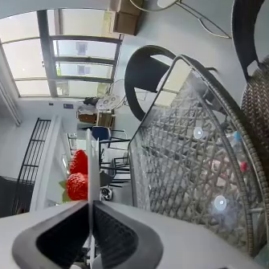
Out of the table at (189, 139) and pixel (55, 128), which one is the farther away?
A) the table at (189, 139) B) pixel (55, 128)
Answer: B)
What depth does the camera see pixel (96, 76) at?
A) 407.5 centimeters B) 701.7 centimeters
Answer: A)
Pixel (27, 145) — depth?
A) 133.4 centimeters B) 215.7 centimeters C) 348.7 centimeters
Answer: C)
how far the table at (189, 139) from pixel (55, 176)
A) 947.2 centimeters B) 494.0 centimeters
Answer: B)
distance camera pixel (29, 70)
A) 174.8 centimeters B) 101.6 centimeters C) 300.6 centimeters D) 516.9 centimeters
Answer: C)
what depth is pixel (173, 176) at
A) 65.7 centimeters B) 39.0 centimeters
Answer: B)
